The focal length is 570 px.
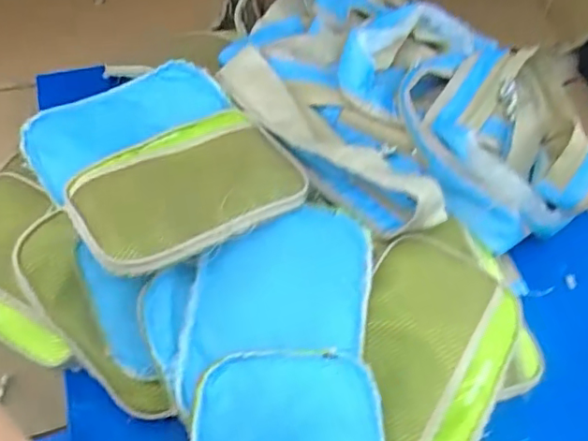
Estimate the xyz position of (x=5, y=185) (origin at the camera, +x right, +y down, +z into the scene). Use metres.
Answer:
(-0.329, -0.039, 0.649)

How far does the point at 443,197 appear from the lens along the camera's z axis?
0.520 metres

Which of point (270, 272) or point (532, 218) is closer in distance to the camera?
point (270, 272)

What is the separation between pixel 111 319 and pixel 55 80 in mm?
413

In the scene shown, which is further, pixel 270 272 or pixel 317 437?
pixel 270 272

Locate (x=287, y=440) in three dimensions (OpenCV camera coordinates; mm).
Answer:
(-5, 163, 423)

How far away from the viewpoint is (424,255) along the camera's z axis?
499 millimetres

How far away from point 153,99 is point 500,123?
35.0cm

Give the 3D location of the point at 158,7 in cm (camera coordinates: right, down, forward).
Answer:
(-24.4, -38.5, 102.7)

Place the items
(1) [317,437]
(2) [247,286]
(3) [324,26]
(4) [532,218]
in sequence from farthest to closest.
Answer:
(3) [324,26]
(4) [532,218]
(2) [247,286]
(1) [317,437]

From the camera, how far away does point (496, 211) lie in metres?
0.526

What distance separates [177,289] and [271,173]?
12.9 cm

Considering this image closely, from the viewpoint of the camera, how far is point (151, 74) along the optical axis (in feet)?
1.932

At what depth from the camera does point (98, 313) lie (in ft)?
1.471

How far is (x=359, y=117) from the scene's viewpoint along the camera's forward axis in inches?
22.97

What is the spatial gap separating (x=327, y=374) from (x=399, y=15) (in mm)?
382

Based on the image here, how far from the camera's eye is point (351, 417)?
431 millimetres

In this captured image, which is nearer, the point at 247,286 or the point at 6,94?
the point at 247,286

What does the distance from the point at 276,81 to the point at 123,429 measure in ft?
1.143

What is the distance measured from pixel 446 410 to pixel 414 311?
0.081 meters

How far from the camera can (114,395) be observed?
0.456 m

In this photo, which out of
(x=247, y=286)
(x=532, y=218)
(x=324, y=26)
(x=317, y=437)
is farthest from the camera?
(x=324, y=26)

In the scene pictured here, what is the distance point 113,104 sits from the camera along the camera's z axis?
56.1cm
